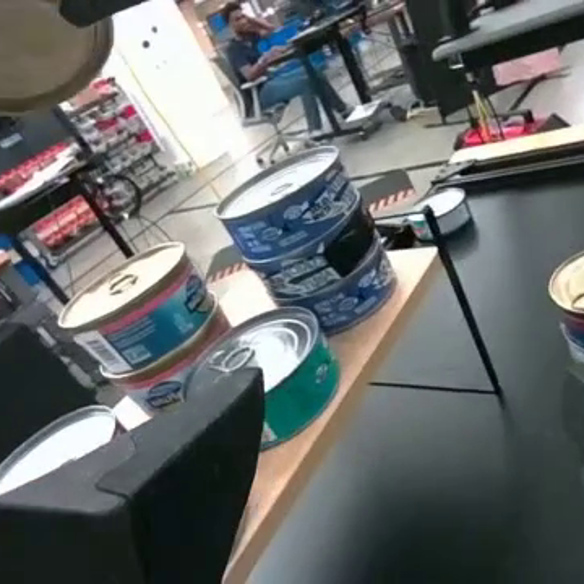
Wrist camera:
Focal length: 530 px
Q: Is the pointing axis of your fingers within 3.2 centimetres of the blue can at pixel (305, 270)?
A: Nope.
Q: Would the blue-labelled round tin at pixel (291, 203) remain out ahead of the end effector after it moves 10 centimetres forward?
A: Yep.
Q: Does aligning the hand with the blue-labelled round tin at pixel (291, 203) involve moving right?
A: Nope.
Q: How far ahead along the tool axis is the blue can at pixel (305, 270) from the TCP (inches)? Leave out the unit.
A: 8.0
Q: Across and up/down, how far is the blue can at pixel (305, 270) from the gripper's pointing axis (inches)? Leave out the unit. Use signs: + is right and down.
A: (-1.9, 1.5)
